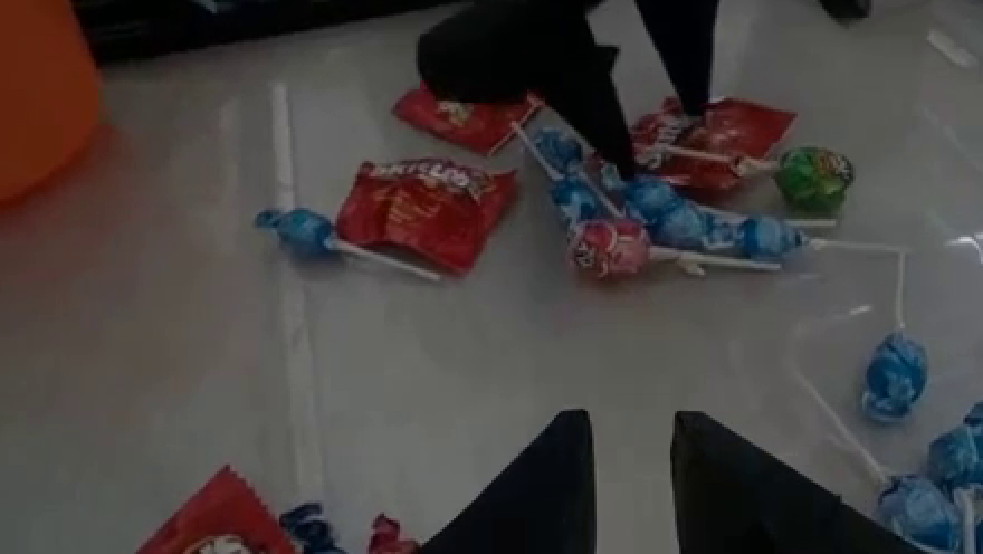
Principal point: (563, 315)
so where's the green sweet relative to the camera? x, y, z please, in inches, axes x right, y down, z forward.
(4.3, -2.4, 12.6)
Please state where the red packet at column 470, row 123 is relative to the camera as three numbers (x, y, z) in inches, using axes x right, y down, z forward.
(-2.0, -4.0, 15.0)
